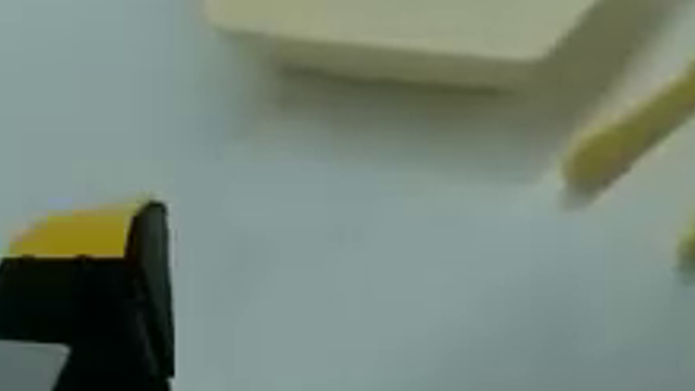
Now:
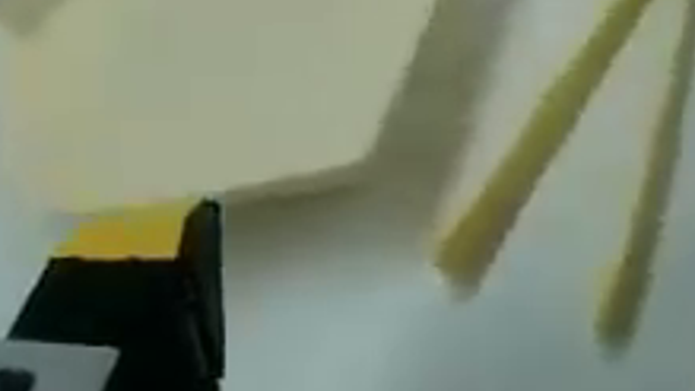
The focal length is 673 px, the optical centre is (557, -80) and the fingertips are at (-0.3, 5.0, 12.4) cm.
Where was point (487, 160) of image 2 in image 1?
[624, 108]
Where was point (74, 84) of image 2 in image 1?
out of view
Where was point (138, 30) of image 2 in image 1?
out of view
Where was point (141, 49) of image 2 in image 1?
out of view
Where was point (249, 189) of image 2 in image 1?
[422, 62]
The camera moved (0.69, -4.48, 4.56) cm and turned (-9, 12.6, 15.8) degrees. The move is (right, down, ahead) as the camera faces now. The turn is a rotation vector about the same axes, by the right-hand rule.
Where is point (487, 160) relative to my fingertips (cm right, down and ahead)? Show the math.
In image 1: (624, 108)
Lens distortion: small
Corrected for the turn = (624, 108) rotated by (9, -12.6, -15.8) degrees = (510, -6)
Disparity in y = -6 − 160 = -166 px
Pixels from centre = -6 − (-80) = 74 px
Depth = (focal length × move down − pixels from centre × move ahead) / disparity = (673 × (-4.48) − 74 × 4.56) / (-166) = (-3015.04 − 337.44) / (-166) = -3352.48 / (-166) = 20.2 cm
Right of the camera ≈ -2.2 cm
Down from the camera ≈ 7.6 cm
Offset = (right, down, depth) − fingertips = (-2.2, 7.6, 20.2) − (-0.3, 5.0, 12.4) = (-1.9, 2.6, 7.8) cm
Between the fingers? no
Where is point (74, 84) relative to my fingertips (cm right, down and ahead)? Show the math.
In image 1: out of view, so can't triangulate
Depth by eye ≈ 20.7 cm
Right of the camera ≈ -18.9 cm
Down from the camera ≈ 6.4 cm
Offset = (right, down, depth) − fingertips = (-18.9, 6.4, 20.7) − (-0.3, 5.0, 12.4) = (-18.6, 1.4, 8.3) cm
Between the fingers? no
